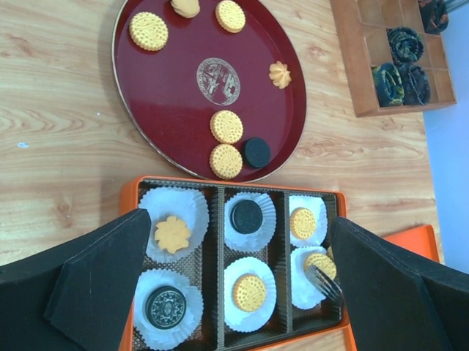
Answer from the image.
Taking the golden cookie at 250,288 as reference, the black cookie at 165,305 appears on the left side in the photo.
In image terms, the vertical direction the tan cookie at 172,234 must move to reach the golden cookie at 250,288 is down.
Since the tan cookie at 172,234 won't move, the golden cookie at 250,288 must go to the left in the image to meet it.
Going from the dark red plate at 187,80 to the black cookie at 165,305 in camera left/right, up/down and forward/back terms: 1 cm left, 27 cm down and 7 cm back.
